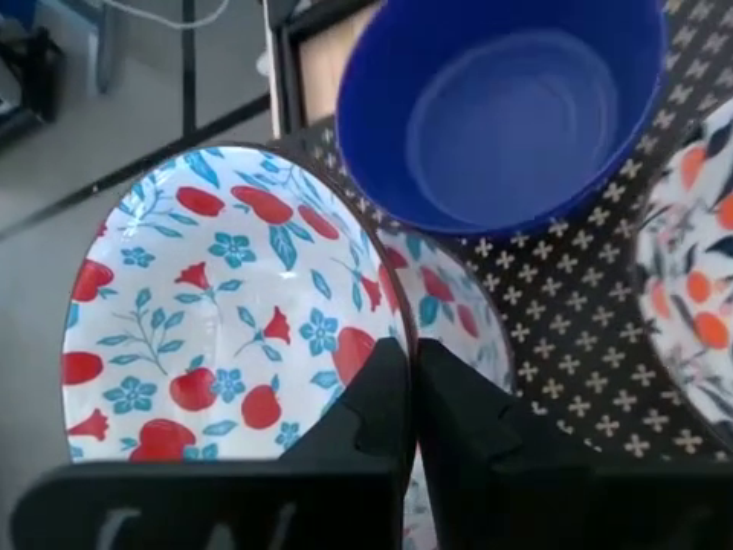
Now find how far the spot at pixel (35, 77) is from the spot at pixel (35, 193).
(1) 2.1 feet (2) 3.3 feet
1

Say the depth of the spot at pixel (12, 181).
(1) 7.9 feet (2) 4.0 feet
1

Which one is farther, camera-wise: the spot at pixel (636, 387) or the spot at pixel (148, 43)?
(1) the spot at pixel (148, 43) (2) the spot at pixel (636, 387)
1

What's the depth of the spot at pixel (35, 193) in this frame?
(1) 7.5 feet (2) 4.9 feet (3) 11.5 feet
1

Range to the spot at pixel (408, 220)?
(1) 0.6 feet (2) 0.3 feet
1

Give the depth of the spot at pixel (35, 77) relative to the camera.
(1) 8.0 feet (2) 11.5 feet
1

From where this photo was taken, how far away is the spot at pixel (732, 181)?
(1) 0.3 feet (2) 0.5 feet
2

